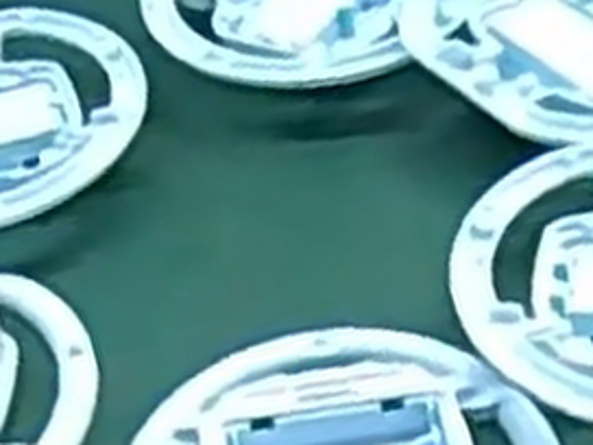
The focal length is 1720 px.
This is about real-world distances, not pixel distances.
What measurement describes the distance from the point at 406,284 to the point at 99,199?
92 millimetres

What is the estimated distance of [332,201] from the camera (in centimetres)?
51.0

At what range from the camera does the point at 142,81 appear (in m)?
0.526

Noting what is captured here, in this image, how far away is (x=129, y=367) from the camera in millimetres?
456

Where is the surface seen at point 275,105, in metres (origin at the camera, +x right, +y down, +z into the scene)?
(-0.006, -0.036, 0.532)

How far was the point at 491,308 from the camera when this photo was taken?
429 mm

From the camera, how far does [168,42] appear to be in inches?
21.20

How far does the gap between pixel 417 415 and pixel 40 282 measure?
123 mm

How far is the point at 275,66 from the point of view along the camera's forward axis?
20.54 inches

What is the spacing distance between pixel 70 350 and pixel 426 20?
6.09 inches

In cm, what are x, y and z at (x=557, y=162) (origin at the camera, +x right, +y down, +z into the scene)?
(7.2, -1.6, 47.2)

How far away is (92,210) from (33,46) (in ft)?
0.263

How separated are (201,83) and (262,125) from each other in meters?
0.023

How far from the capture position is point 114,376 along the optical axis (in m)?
0.454

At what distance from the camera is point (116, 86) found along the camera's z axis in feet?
1.717

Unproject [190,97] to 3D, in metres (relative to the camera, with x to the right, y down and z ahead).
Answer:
(-0.032, -0.038, 0.528)

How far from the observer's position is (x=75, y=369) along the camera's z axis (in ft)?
1.484
